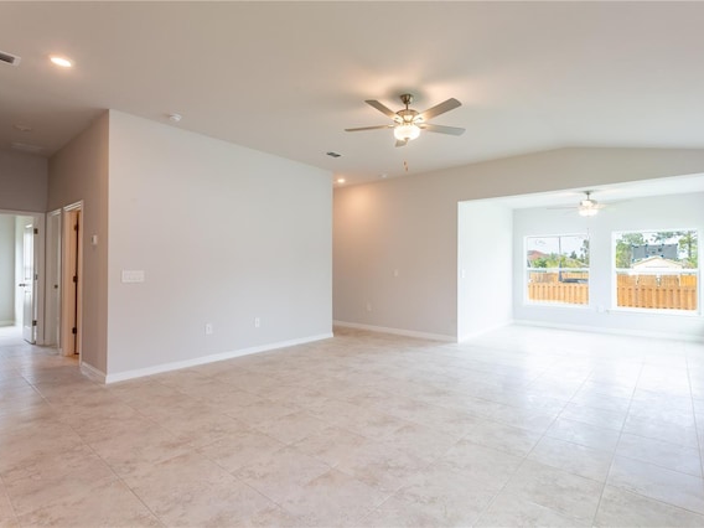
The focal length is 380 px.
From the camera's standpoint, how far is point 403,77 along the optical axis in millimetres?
3129

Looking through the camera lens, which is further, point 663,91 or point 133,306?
point 133,306

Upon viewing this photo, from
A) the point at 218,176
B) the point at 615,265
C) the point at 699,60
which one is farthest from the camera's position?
the point at 615,265

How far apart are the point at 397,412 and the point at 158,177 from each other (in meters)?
3.78

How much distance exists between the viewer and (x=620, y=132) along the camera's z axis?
3.96 m

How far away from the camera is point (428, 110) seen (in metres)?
3.12

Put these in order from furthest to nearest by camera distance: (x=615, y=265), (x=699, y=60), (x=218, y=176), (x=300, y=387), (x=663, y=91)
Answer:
1. (x=615, y=265)
2. (x=218, y=176)
3. (x=300, y=387)
4. (x=663, y=91)
5. (x=699, y=60)

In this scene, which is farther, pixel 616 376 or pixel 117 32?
pixel 616 376

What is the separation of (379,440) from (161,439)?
1624 mm

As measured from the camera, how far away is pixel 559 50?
2538mm

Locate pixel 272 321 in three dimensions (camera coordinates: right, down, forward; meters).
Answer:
(-1.21, 0.88, 5.84)

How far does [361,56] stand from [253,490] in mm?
3001

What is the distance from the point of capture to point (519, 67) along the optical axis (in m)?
2.85

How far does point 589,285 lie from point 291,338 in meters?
6.08

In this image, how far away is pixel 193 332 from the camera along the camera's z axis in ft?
16.1

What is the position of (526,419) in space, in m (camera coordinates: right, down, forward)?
(1.48, 1.32, 3.16)

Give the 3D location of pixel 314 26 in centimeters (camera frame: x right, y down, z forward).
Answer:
(-25, -156, 251)

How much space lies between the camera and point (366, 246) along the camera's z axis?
762cm

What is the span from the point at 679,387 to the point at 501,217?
466 centimetres

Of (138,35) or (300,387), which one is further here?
(300,387)

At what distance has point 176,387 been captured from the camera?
13.4 ft

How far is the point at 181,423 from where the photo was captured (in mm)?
3171

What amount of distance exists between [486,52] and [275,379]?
3.73 m
